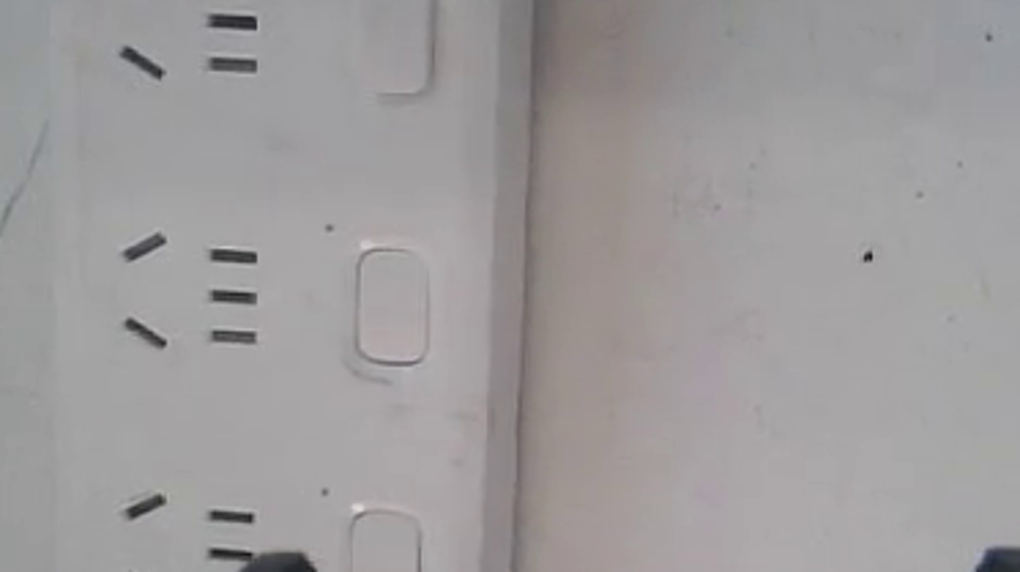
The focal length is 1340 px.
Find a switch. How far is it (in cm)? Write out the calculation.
Location: (386, 565)
Edges: (351, 565), (419, 565)
Apparent size = 419 - 351 = 68 px
Physical size ≈ 1.1 cm
Distance = focal length · physical size / apparent size = 1340 · 1.1 / 68 = 21.7 cm
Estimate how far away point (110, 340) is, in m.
0.218
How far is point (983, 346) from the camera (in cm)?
22.5
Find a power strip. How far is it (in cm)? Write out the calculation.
Location: (302, 108)
Edges: (56, 275), (523, 275)
Apparent size = 523 - 56 = 467 px
Physical size ≈ 7.6 cm
Distance = focal length · physical size / apparent size = 1340 · 7.6 / 467 = 21.8 cm
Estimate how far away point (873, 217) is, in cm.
22.5
